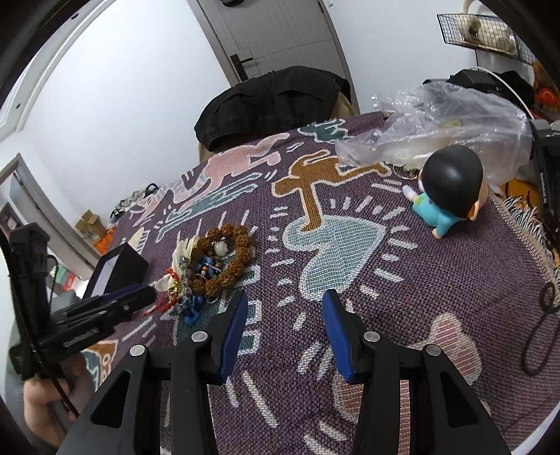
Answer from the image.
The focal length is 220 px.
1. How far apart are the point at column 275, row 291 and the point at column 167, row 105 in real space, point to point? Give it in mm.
About 1793 mm
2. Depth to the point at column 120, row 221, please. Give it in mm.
About 525 mm
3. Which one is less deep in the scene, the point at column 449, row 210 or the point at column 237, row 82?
The point at column 449, row 210
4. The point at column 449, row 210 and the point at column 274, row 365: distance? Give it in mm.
About 195 mm
